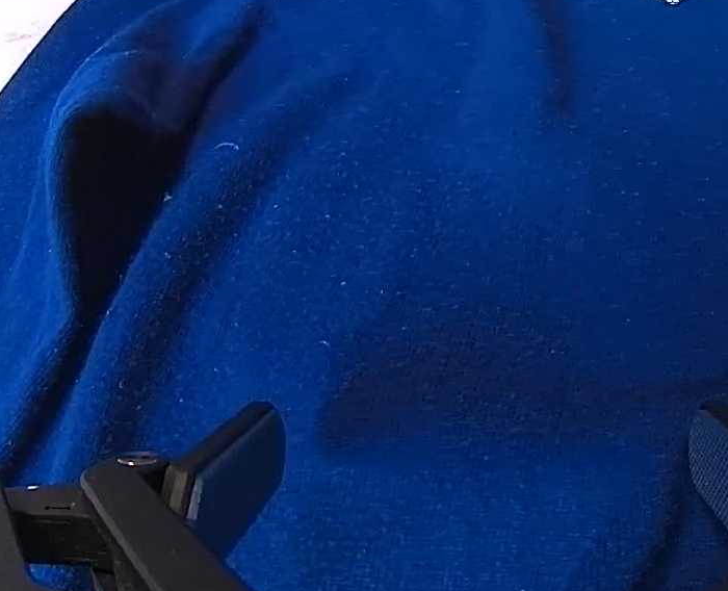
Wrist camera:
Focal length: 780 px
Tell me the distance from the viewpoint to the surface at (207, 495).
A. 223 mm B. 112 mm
B
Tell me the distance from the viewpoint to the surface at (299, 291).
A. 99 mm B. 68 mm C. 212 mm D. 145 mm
C
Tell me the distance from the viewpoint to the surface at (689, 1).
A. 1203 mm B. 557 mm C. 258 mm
C
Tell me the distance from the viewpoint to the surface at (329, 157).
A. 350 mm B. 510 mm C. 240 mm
C
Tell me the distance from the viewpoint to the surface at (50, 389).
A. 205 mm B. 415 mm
A
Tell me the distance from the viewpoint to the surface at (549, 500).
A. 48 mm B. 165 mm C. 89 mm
B
